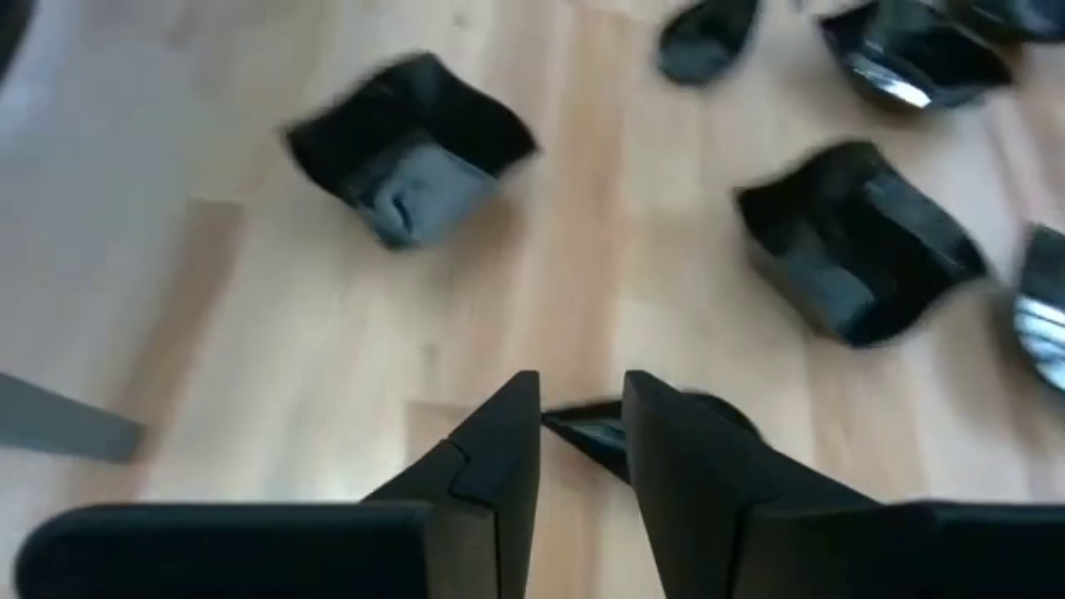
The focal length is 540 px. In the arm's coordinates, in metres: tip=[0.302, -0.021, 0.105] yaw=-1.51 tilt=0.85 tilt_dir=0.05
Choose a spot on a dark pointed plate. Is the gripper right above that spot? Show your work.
Dark pointed plate: at (581, 435)
Going straight down, the gripper lands at: (559, 494)
Offset right in the image ≈ 0.008 m
Offset up in the image ≈ 0.019 m
Image right, in the arm's axes = (cos(yaw), sin(yaw)) = (cos(-1.51), sin(-1.51)) = (0.061, -0.998)
Image up, in the arm's axes = (-sin(yaw), cos(yaw)) = (0.998, 0.061)
Move = offset right × image right + offset up × image up = 0.008 × (0.061, -0.998) + 0.019 × (0.998, 0.061) = (0.019, -0.007) m
Target = tip + move = (0.302, -0.021) + (0.019, -0.007) = (0.321, -0.028) m
Distance to move = √(0.019² + (-0.007)²) = 0.02025 m
Lined up (within 0.02 m)? 0.02025 ≥ 0.02, so no
